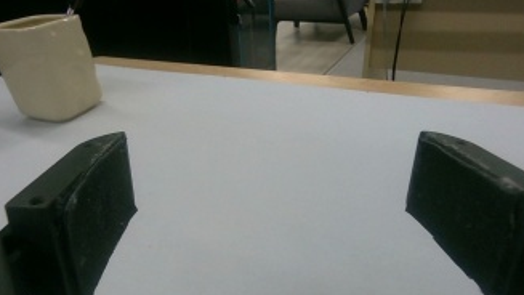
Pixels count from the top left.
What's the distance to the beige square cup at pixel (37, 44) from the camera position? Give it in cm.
36.2

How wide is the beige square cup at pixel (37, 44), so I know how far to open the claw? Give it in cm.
9.9

